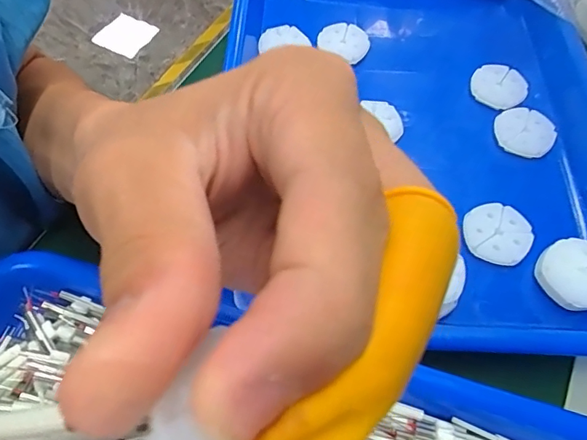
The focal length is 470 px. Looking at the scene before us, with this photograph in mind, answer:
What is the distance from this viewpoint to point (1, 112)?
210 mm

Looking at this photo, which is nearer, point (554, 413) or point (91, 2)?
point (554, 413)

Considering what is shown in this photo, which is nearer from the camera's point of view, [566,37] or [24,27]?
[24,27]

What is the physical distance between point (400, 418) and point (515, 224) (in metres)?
0.134

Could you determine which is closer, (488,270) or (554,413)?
(554,413)

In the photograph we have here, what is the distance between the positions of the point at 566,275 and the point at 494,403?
0.294 feet

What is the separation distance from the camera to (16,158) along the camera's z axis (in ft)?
0.749

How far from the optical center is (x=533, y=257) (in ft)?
0.869

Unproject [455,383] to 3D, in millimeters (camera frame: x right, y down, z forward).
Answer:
(70, 71, 206)

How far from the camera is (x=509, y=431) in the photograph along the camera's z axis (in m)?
0.206

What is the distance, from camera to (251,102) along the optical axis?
0.340 ft

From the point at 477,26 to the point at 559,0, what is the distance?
0.240 ft

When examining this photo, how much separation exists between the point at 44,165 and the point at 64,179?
31mm

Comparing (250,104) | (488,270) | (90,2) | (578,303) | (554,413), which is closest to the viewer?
(250,104)

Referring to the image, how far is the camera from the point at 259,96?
103mm

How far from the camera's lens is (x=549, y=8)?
34.0cm

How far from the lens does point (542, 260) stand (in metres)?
0.258

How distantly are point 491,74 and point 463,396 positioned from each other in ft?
0.763

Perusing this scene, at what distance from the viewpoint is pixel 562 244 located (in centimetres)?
25.7

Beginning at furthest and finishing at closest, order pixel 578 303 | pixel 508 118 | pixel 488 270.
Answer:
1. pixel 508 118
2. pixel 488 270
3. pixel 578 303

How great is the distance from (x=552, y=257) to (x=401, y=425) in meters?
0.125

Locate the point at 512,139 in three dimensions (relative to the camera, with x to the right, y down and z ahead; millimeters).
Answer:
(141, -52, 304)

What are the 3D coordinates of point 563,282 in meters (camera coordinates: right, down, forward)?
(0.142, 0.033, 0.249)
